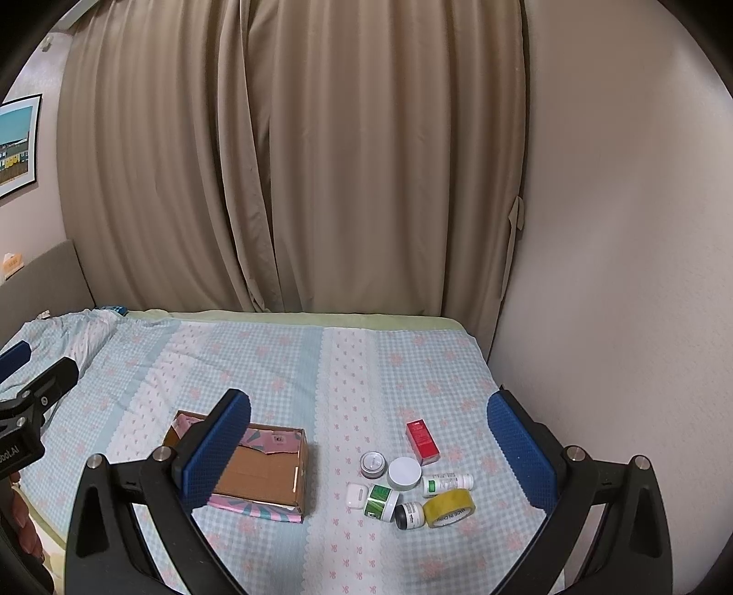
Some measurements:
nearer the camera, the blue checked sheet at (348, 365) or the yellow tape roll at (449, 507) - The yellow tape roll.
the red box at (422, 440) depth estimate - 58cm.
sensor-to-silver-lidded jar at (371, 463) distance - 55cm.
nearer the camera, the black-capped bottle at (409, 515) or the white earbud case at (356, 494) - The black-capped bottle.
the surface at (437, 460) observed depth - 57cm.
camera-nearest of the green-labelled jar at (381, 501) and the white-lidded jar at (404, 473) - The green-labelled jar.
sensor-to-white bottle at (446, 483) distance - 49cm.
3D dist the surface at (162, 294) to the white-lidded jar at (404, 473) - 119cm.
